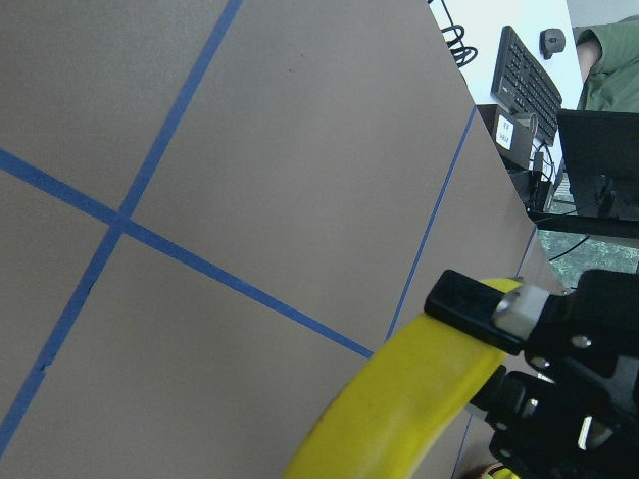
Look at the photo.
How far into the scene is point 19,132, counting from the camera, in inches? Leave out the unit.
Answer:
10.5
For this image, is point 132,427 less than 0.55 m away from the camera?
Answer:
Yes
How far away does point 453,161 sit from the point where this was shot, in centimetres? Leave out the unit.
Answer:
67.3
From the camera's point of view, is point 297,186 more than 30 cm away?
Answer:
Yes
